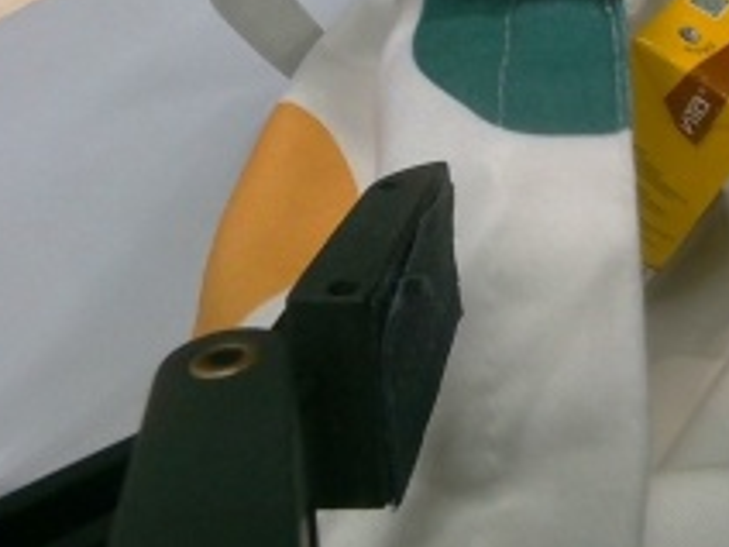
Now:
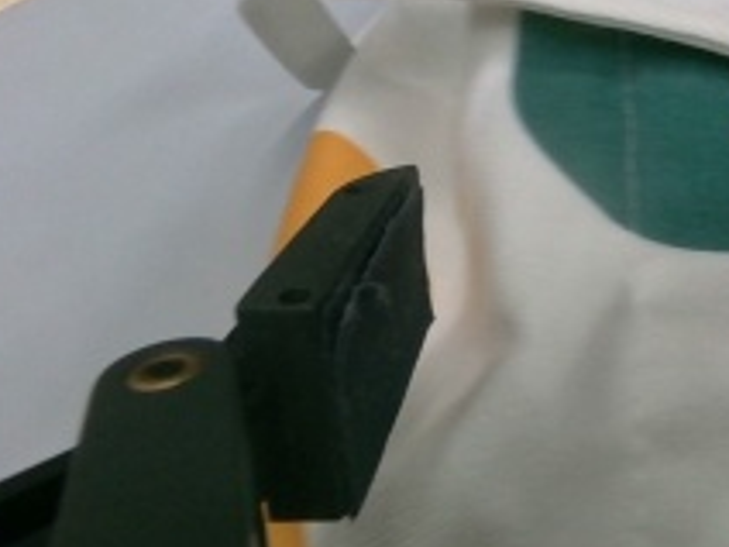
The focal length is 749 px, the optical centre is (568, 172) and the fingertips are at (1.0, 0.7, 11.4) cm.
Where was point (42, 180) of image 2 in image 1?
[49, 160]
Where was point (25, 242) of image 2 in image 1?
[32, 216]
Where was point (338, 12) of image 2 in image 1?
out of view
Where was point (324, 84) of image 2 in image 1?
[293, 66]
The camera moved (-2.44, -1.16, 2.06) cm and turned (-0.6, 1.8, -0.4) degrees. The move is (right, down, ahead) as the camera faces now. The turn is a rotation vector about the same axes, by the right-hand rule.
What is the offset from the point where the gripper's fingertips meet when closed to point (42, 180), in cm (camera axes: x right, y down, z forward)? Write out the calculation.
Same point in image 1: (49, 160)
Lens distortion: small
With the camera's turn undone = (49, 160) rotated by (0.6, -1.8, 0.4) degrees = (13, 148)
Shift in y = 148 - 180 = -32 px
Pixels from centre = 148 - 172 = -24 px
Depth = (focal length × move down - pixels from centre × move ahead) / shift = (749 × (-1.16) - (-24) × 2.06) / (-32) = (-868.84 - (-49.44)) / (-32) = -819.4 / (-32) = 25.6 cm
Right of the camera ≈ -18.2 cm
Down from the camera ≈ 0.3 cm
Offset = (right, down, depth) - fingertips = (-18.2, 0.3, 25.6) - (1.0, 0.7, 11.4) = (-19.2, -0.4, 14.2) cm
Between the fingers? no
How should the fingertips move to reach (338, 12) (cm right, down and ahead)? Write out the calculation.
Same point in image 1: out of view, so can't triangulate
Depth ≈ 31.0 cm
Right of the camera = (x - centre x) × depth / focal length = (338 - 568) × 31.0 / 749 = -9.5 cm
Down from the camera = (y - centre y) × depth / focal length = (12 - 172) × 31.0 / 749 = -6.6 cm
Offset = (right, down, depth) - fingertips = (-9.5, -6.6, 31.0) - (1.0, 0.7, 11.4) = (-10.5, -7.3, 19.6) cm
Between the fingers? no
